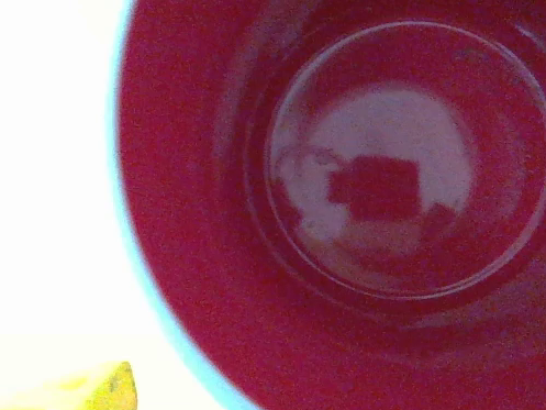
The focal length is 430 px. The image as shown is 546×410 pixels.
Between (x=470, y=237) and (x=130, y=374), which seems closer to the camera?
(x=130, y=374)

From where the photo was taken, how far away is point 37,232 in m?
0.145

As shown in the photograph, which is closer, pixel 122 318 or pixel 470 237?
pixel 470 237

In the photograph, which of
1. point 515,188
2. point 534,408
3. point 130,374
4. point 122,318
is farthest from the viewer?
point 122,318

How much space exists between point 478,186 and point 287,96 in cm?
5.7

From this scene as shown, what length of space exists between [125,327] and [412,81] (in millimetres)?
115

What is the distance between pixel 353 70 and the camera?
12.0 centimetres

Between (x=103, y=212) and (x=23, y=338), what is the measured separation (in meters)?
0.054

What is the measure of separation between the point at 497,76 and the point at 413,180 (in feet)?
0.114

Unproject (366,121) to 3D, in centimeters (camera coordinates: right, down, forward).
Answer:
(2.6, -2.3, 12.0)

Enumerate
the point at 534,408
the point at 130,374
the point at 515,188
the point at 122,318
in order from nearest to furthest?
the point at 534,408, the point at 130,374, the point at 515,188, the point at 122,318

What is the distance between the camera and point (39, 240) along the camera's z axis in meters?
0.145

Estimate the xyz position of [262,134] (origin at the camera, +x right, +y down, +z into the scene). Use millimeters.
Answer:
(-3, -19, 121)

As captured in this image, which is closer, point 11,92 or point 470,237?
point 470,237

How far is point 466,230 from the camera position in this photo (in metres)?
0.114

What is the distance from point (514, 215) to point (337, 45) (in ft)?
0.216

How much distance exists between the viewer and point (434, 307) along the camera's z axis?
111 millimetres

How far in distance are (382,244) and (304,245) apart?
0.070 feet

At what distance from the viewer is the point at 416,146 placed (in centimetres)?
11.7

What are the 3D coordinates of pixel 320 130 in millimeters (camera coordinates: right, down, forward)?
(13, -21, 122)

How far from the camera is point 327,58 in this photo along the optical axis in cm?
12.0

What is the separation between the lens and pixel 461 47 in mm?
116

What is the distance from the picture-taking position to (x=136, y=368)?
139 mm
